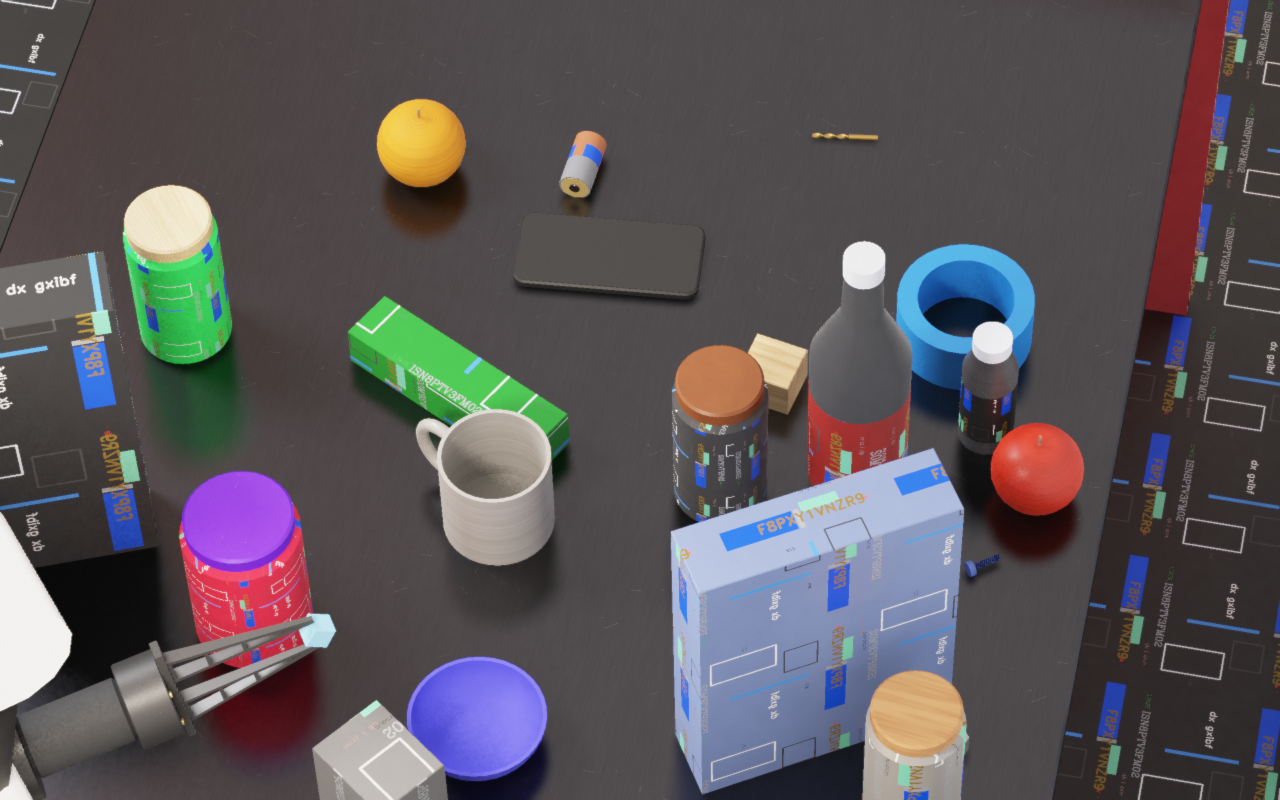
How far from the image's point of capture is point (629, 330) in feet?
11.53

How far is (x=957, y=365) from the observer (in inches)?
135.76

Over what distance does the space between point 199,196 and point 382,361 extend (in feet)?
0.64

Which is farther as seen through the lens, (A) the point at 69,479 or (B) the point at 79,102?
(B) the point at 79,102

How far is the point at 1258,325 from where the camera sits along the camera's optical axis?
4.64 meters

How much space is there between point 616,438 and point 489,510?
0.17 meters

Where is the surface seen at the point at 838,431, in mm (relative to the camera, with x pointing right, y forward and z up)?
(147, 3286, -23)

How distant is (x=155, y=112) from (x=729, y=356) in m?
0.61

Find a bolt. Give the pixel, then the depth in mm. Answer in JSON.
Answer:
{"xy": [974, 567], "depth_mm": 3362}

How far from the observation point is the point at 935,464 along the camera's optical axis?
310.3 centimetres

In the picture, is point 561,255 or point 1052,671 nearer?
point 1052,671

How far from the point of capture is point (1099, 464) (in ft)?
11.25

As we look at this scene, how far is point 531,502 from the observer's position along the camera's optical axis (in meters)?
3.33

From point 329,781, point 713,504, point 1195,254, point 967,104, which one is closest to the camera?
point 329,781

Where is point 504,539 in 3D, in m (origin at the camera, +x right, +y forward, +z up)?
(-0.103, 3.357, -0.106)

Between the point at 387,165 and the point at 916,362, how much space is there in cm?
46.1

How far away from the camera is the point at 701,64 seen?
367.4cm

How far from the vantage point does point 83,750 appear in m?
3.12
